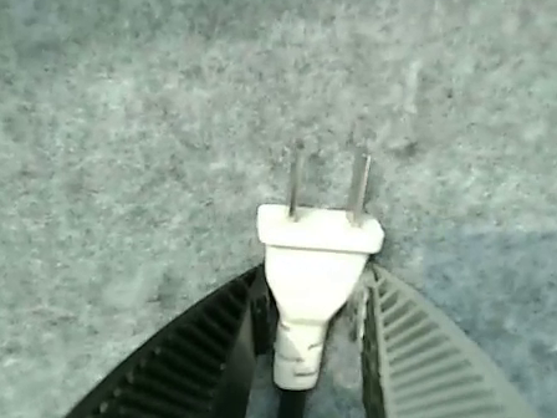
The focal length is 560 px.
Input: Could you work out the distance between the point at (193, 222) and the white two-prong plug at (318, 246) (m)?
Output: The distance is about 0.027 metres.
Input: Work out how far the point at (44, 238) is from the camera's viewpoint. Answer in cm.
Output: Depth: 12.0 centimetres.
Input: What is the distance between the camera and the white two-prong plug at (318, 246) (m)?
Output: 0.115 metres.
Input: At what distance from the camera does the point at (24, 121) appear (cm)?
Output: The camera is 11.6 centimetres from the point at (24, 121).
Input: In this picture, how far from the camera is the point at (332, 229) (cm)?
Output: Close to 11.6 centimetres.
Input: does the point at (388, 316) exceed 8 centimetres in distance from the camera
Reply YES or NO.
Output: YES
